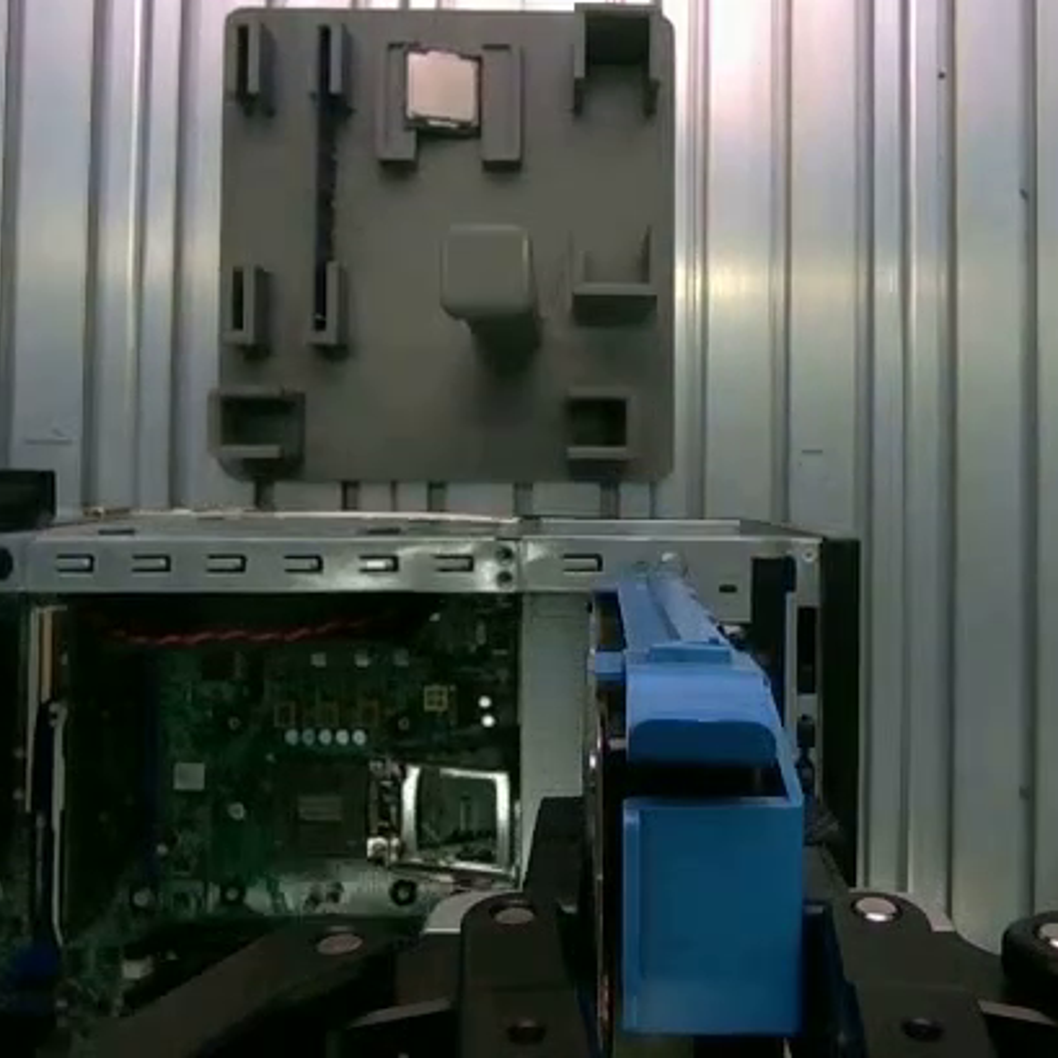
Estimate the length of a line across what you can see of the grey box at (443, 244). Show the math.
Real size ≈ 21.7 cm
Opposite edges: (443, 11), (443, 479)
Apparent size = 479 - 11 = 468 px
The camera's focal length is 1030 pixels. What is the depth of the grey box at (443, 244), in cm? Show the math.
Distance = focal length * real size / apparent size = 1030 * 21.7 / 468 = 47.8 cm
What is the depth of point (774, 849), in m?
0.116
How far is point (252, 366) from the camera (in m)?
0.465
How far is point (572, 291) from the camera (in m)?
0.472
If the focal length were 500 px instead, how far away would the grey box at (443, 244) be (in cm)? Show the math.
Distance = focal length * real size / apparent size = 500 * 21.7 / 468 = 23.2 cm
